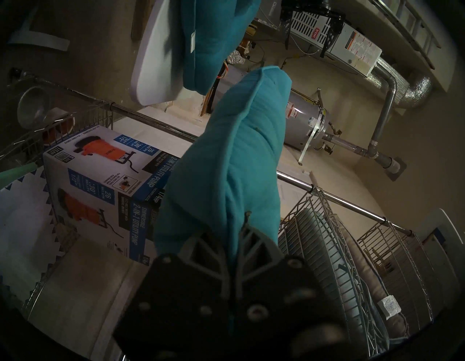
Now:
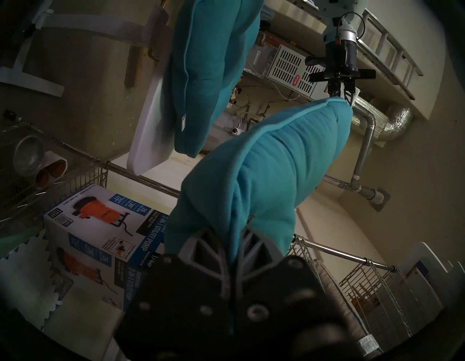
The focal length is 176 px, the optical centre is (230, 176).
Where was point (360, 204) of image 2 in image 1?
[375, 172]
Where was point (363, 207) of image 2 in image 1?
[378, 176]
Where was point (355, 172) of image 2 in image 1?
[374, 138]
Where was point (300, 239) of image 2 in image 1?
[318, 189]
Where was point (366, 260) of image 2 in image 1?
[385, 219]
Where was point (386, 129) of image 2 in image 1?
[406, 95]
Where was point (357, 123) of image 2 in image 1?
[379, 85]
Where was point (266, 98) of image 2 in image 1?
[282, 53]
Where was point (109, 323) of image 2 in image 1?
[117, 275]
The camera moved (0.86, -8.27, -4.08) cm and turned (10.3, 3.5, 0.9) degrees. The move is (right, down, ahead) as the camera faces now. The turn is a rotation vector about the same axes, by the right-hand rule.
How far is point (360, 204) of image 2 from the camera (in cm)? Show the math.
Same point in image 1: (375, 172)
Lens distortion: too large to triangulate
Estimated depth: about 251.6 cm
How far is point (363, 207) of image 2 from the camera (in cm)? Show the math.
Same point in image 1: (378, 176)
Lens distortion: too large to triangulate
Estimated depth: about 243.4 cm
